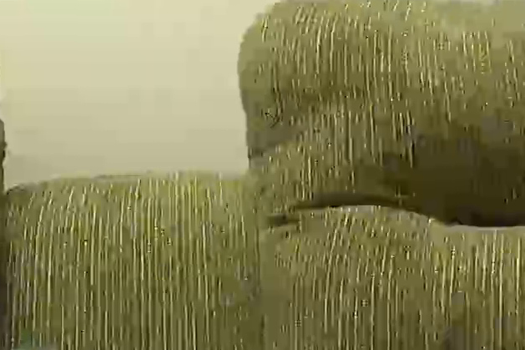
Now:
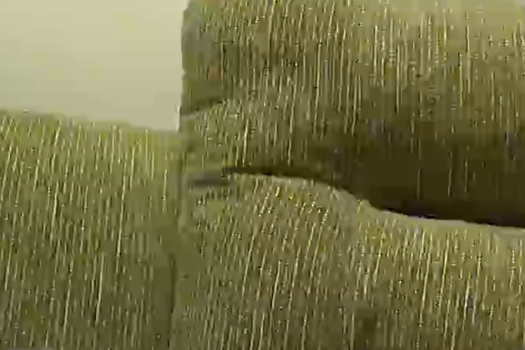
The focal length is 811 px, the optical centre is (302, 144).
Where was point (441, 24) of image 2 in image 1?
[484, 33]
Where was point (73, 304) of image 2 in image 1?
out of view
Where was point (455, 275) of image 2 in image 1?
out of view
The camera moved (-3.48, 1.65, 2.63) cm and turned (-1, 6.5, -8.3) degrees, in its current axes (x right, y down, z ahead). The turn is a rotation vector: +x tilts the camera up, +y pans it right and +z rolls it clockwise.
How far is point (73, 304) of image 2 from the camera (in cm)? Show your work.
Same point in image 1: out of view, so can't triangulate
Depth by eye ≈ 80.8 cm
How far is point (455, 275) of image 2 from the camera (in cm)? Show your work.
Same point in image 1: out of view, so can't triangulate
Depth by eye ≈ 73.3 cm
